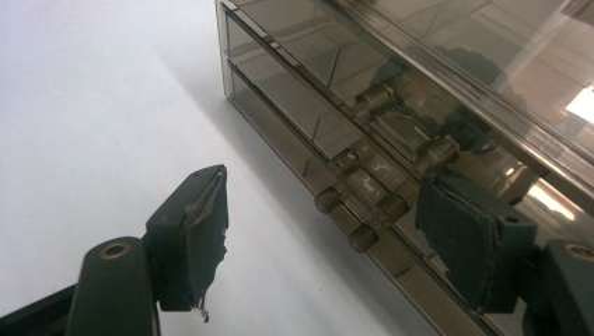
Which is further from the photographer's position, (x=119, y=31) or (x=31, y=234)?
(x=119, y=31)

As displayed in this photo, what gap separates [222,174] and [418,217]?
0.205 ft

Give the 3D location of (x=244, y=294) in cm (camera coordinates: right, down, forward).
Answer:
(-2.5, 6.1, 14.7)

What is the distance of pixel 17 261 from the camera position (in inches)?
5.68

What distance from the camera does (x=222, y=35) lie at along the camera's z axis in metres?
0.17

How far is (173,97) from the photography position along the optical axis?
0.21 metres

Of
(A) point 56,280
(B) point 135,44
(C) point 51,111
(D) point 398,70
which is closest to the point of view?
(D) point 398,70

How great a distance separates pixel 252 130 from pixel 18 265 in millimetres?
136

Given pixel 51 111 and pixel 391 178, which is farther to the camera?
pixel 51 111

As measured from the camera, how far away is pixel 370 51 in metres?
0.10

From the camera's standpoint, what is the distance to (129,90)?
206 mm

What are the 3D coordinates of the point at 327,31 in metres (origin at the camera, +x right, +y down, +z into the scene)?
(0.011, -0.049, 0.110)

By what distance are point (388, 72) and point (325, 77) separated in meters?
0.03

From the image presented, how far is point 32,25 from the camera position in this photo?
0.755 feet

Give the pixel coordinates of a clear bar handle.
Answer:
[363,238]

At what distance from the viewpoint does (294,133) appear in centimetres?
15.9

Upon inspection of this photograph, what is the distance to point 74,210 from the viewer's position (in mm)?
159
